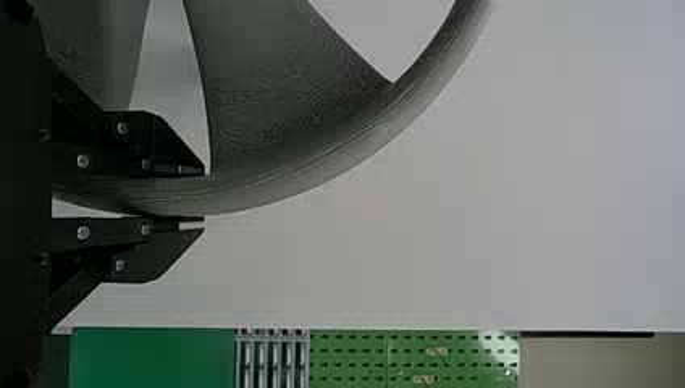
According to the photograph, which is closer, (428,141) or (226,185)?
(226,185)

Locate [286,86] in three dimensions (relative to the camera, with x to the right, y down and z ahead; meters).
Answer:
(-0.024, -0.046, 0.145)

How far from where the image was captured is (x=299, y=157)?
124 millimetres

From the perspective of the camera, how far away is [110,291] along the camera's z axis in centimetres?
36.1

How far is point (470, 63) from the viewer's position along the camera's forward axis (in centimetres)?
38.9

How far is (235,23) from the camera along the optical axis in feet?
0.47

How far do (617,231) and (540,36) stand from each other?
23.9 centimetres

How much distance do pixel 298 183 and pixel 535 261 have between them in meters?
0.35

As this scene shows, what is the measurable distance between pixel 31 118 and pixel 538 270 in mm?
432

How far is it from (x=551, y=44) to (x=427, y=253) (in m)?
0.28

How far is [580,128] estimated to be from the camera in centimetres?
39.3

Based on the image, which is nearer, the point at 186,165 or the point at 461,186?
the point at 186,165

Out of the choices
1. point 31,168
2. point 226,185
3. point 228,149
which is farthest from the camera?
point 228,149

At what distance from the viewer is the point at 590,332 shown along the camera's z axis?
1379mm

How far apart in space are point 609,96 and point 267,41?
0.42 m

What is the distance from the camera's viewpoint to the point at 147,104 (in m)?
0.37

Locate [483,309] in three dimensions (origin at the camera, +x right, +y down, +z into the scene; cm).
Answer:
(15.3, 12.3, 38.1)

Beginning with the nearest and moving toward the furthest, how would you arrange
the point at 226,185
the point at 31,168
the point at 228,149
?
the point at 31,168, the point at 226,185, the point at 228,149

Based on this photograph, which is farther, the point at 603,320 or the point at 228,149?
the point at 603,320

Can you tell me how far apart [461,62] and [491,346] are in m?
1.37

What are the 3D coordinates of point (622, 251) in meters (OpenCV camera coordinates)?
(0.315, 0.061, 0.390)

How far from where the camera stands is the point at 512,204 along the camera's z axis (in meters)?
0.39

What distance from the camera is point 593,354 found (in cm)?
138.0
